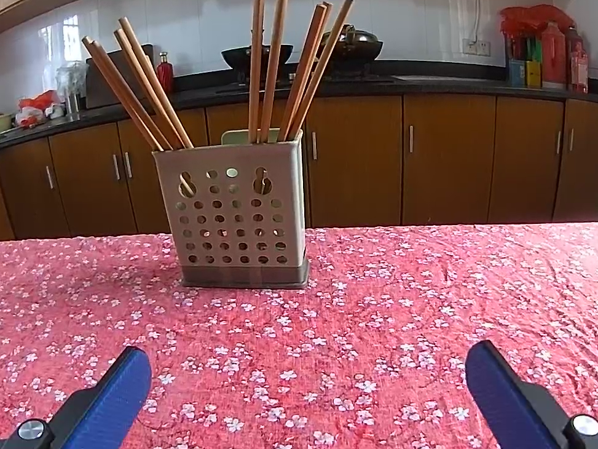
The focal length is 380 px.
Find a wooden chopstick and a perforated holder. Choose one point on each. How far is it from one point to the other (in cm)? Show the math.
Wooden chopstick: pixel (253, 101), depth ≈ 27.4 cm
Perforated holder: pixel (233, 198), depth ≈ 32.4 cm
Gap across the image ≈ 7.3 cm
Depth gap = 32.4 - 27.4 = 5.0 cm
Straight-line distance = √(gap across the image² + depth gap²) = √(7.3² + 5.0²) = 8.8 cm
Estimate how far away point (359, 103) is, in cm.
133.9
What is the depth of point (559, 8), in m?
1.540
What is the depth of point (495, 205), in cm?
152.8
